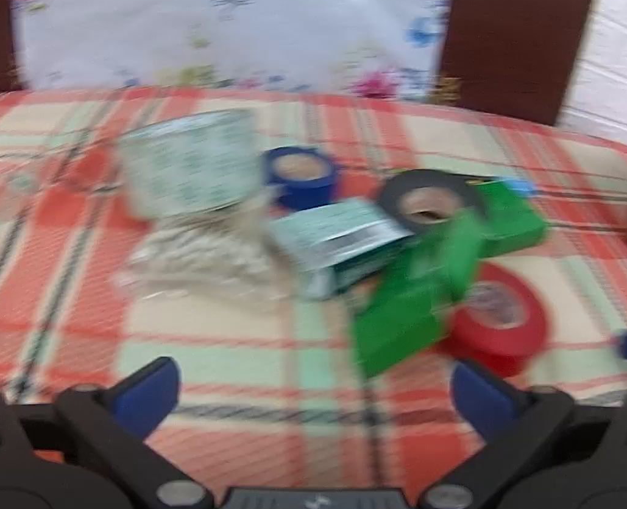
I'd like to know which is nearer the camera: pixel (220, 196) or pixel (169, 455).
Pixel (169, 455)

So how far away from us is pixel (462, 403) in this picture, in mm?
120 mm

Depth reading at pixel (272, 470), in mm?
162 mm

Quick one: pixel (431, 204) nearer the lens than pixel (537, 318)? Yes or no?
No

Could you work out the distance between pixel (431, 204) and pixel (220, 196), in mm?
134 mm

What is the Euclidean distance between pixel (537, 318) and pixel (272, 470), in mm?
159 mm

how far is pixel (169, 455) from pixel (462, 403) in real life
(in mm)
113 mm

